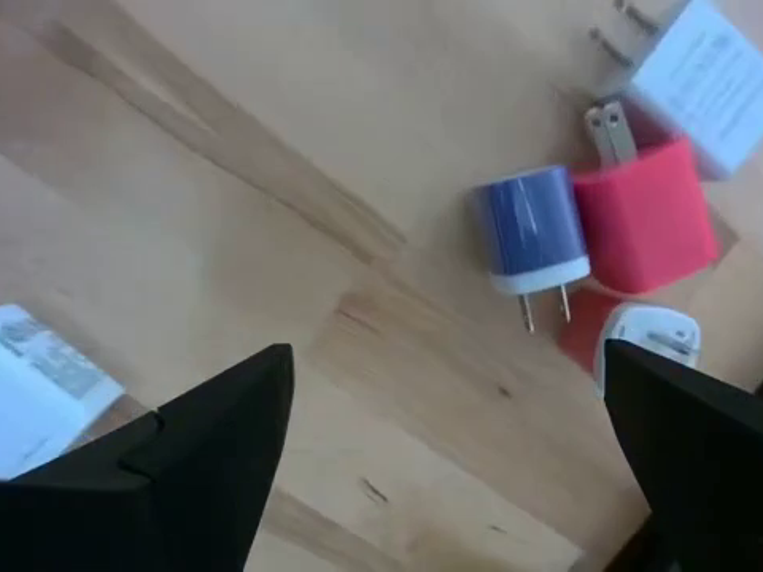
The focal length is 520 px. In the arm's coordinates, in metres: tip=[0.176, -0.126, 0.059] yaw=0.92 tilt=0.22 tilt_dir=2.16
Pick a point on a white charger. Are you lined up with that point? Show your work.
White charger: pixel (706, 89)
Spot straight below the gripper: (426, 303)
Offset right in the picture ≈ 0.083 m
Offset up in the picture ≈ 0.069 m
Picture right, in the arm's axes = (cos(yaw), sin(yaw)) = (cos(0.92), sin(0.92)) = (0.606, 0.796)
Picture up, in the arm's axes = (-sin(yaw), cos(yaw)) = (-0.796, 0.606)
Move = offset right × picture right + offset up × picture up = 0.083 × (0.606, 0.796) + 0.069 × (-0.796, 0.606) = (-0.005, 0.108) m
New position = tip + move = (0.176, -0.126) + (-0.005, 0.108) = (0.171, -0.018) m
Distance to move = √((-0.005)² + 0.108²) = 0.108 m
Lined up (within 0.02 m)? 0.108 ≥ 0.02, so no
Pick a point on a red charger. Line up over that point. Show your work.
Red charger: pixel (649, 235)
Spot straight below the gripper: (426, 303)
Offset right in the picture ≈ 0.065 m
Offset up in the picture ≈ 0.025 m
Picture right, in the arm's axes = (cos(yaw), sin(yaw)) = (cos(0.92), sin(0.92)) = (0.606, 0.796)
Picture up, in the arm's axes = (-sin(yaw), cos(yaw)) = (-0.796, 0.606)
Move = offset right × picture right + offset up × picture up = 0.065 × (0.606, 0.796) + 0.025 × (-0.796, 0.606) = (0.019, 0.067) m
New position = tip + move = (0.176, -0.126) + (0.019, 0.067) = (0.195, -0.059) m
Distance to move = √(0.019² + 0.067²) = 0.070 m
Lined up before the move (within 0.02 m)? 0.070 ≥ 0.02, so no
